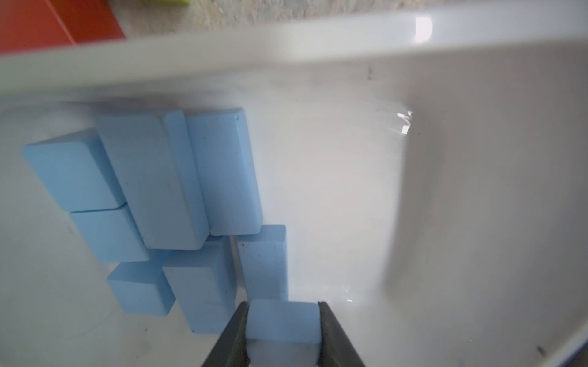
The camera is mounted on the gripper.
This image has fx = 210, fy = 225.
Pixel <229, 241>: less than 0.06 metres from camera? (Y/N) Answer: N.
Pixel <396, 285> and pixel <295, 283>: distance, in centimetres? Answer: 7.1
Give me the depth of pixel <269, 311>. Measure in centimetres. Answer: 7.9
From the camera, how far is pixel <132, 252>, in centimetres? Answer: 10.4
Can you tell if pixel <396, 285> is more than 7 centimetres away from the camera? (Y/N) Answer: Y.
